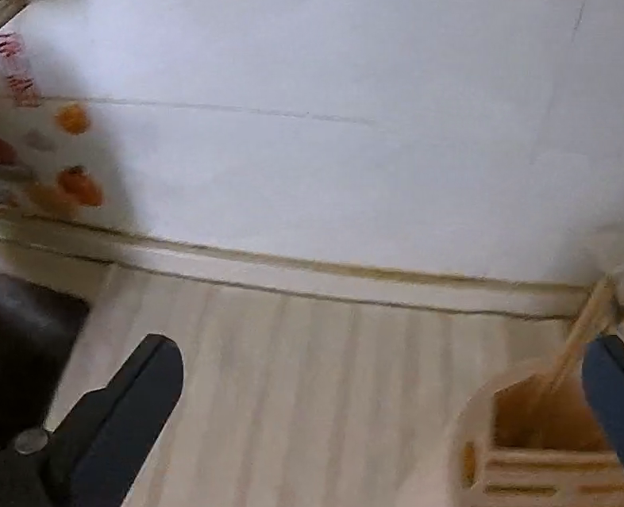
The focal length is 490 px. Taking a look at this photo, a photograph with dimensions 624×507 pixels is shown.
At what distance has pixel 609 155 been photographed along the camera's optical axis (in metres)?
0.337

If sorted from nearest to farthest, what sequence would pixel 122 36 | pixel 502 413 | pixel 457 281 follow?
1. pixel 502 413
2. pixel 122 36
3. pixel 457 281

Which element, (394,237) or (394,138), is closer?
(394,138)

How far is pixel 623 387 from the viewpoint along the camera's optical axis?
3.21 inches

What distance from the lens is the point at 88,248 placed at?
56.8 centimetres

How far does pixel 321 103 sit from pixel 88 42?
0.675 feet

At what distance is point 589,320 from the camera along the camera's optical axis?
23.5 centimetres

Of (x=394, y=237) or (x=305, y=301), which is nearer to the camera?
(x=394, y=237)

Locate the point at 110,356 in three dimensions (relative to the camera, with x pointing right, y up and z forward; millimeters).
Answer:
(-225, -118, 497)

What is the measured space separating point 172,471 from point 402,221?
331mm

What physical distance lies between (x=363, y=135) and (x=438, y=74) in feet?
0.267

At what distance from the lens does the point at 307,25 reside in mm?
305

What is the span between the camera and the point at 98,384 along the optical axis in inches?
18.68

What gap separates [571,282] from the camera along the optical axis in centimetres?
47.7

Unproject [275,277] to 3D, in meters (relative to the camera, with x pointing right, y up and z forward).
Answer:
(-0.040, -0.027, 0.536)

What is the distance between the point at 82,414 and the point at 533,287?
1.647 feet

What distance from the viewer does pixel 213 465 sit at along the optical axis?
428 mm

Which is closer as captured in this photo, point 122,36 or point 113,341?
point 122,36

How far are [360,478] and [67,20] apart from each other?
0.474 m

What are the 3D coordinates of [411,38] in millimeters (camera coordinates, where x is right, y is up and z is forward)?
(65, 145, 297)

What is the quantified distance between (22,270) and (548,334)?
0.660 m

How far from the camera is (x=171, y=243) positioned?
0.544 metres

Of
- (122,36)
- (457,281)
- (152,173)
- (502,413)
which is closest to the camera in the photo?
(502,413)
